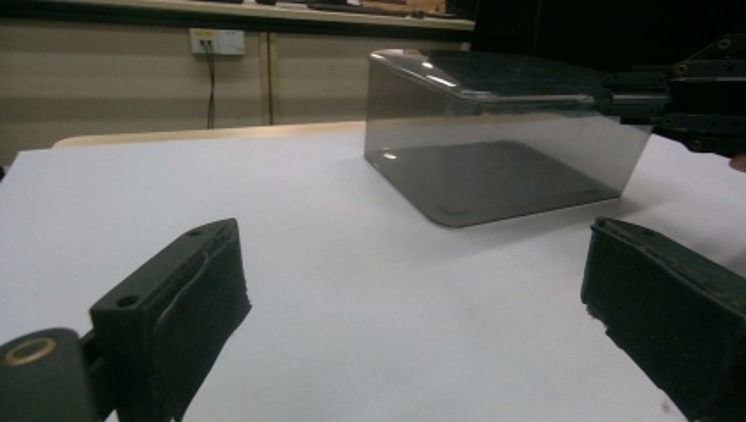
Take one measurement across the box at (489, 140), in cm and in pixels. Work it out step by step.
Physical size ≈ 25.2 cm
Edges: (367, 133), (641, 149)
Apparent size = √((641 − 367)² + (149 − 133)²) = 274 px
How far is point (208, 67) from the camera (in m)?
1.312
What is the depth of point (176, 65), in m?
1.269
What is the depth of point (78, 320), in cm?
19.1
